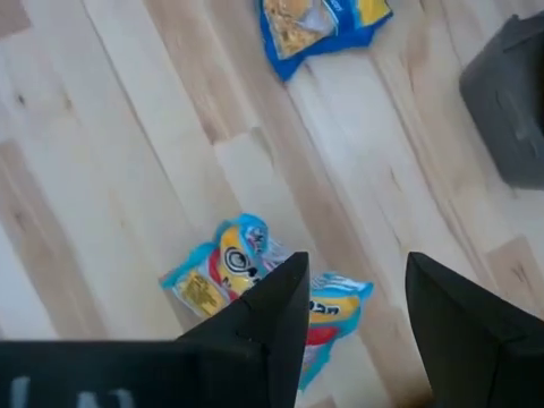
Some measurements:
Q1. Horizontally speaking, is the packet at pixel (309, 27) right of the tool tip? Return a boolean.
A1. False

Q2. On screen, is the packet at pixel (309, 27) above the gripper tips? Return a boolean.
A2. True

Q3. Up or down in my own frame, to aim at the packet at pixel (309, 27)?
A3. up

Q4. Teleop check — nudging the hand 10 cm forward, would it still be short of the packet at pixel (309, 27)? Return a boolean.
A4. True

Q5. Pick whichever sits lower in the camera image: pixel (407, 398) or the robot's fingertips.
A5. Pixel (407, 398)

